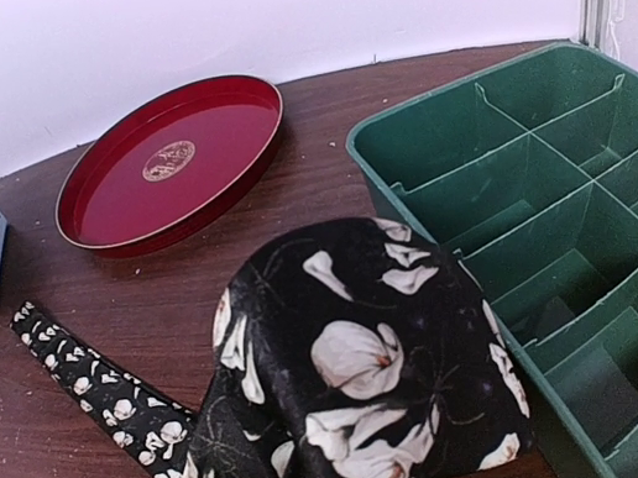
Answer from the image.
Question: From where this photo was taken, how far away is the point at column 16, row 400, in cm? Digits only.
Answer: 30.1

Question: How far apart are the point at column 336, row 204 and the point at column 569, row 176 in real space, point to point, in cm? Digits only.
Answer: 18.8

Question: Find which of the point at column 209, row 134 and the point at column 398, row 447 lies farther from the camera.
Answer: point at column 209, row 134

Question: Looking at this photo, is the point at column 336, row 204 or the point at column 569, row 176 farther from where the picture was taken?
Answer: point at column 336, row 204

